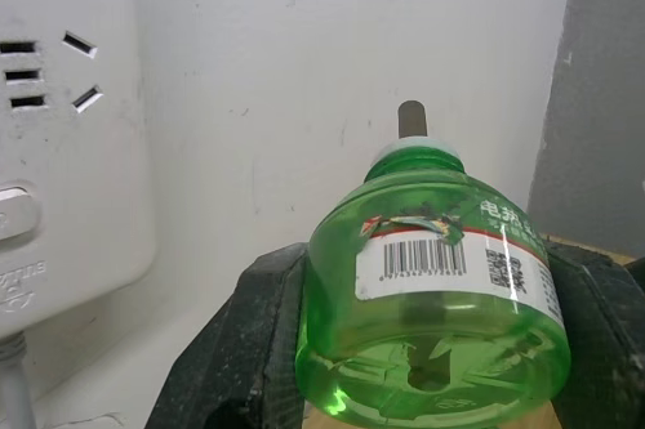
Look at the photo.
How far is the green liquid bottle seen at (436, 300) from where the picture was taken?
6.4 cm
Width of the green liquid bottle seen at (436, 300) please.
4.5 cm
